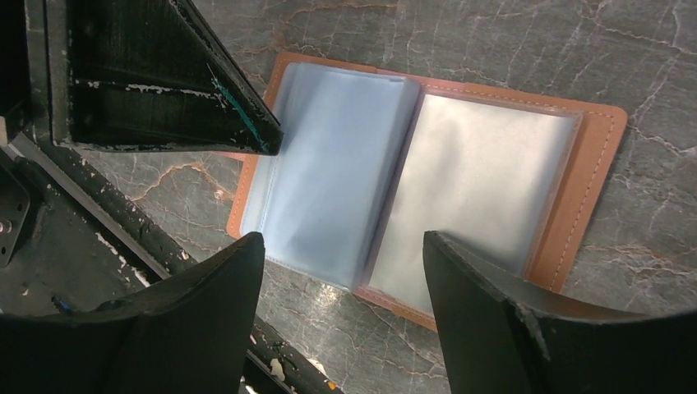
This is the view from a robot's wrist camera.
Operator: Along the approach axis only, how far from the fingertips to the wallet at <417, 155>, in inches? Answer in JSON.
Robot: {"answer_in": 1.4}
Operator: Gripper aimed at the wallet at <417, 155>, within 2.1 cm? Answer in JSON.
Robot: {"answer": false}
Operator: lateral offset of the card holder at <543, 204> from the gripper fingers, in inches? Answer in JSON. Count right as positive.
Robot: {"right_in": 3.1}
